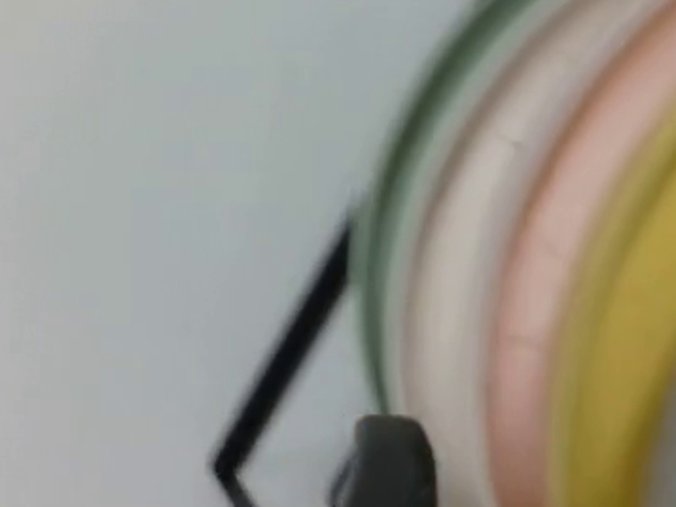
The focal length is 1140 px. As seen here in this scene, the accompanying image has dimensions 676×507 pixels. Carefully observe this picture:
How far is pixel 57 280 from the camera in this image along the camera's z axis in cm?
38.5

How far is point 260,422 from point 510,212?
0.759ft

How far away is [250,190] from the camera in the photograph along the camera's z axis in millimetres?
406

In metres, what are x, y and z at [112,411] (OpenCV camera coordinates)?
(-0.081, 0.057, 0.412)

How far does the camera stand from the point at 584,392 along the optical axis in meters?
0.212

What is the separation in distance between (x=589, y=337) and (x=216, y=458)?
0.834ft

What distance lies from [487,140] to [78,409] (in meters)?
0.211

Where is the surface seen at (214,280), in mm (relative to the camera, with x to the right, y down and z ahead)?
(-45, 10, 413)

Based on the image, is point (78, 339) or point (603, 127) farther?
point (78, 339)

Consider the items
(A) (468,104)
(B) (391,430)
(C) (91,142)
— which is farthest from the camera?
(C) (91,142)

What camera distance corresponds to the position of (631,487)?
0.207 metres

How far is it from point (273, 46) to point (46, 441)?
0.161 m

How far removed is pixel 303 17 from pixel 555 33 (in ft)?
0.513

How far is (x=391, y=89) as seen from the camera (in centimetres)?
41.3

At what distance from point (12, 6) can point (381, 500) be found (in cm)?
29.2

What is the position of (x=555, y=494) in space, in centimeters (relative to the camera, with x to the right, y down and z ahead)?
(3.9, 4.4, 21.3)

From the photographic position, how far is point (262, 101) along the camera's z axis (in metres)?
0.396

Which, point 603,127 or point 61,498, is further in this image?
point 61,498

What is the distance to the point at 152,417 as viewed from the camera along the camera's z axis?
0.421 metres

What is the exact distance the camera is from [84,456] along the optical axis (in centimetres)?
41.3

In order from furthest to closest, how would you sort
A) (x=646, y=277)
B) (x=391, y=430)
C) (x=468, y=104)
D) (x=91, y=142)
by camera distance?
1. (x=91, y=142)
2. (x=468, y=104)
3. (x=646, y=277)
4. (x=391, y=430)

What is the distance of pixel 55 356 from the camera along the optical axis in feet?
1.292

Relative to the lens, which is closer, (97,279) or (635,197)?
(635,197)
